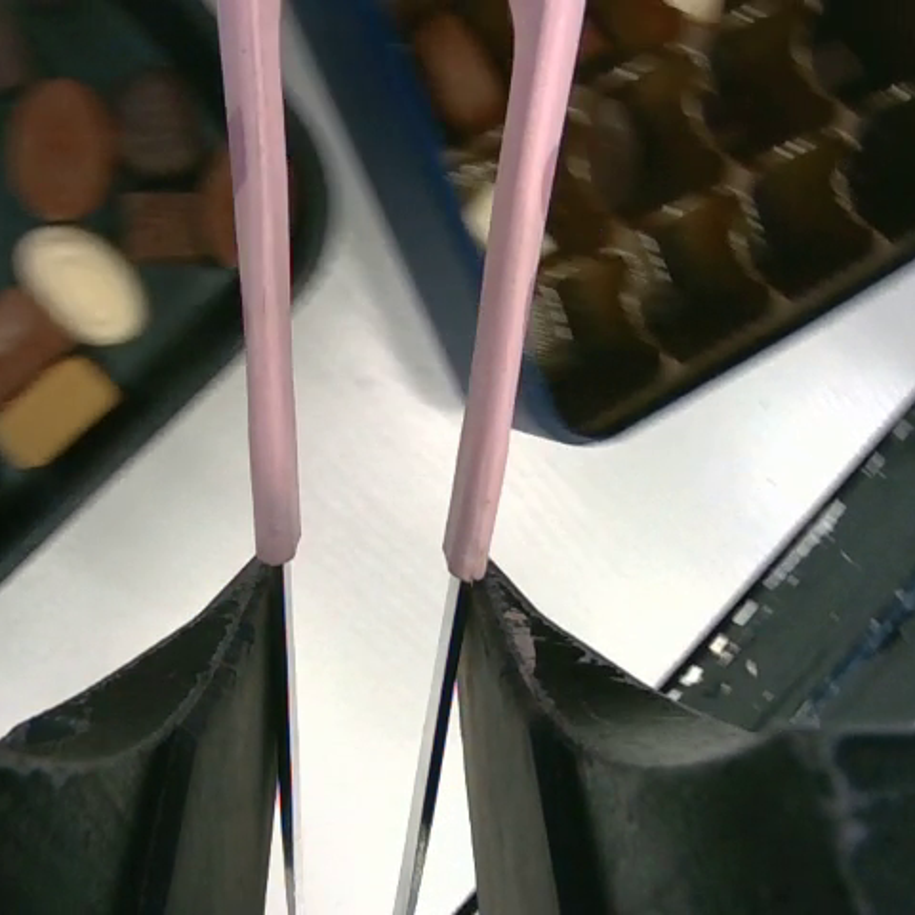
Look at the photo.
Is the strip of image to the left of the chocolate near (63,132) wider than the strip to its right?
no
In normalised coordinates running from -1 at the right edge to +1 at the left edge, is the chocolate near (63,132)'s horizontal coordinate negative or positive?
positive
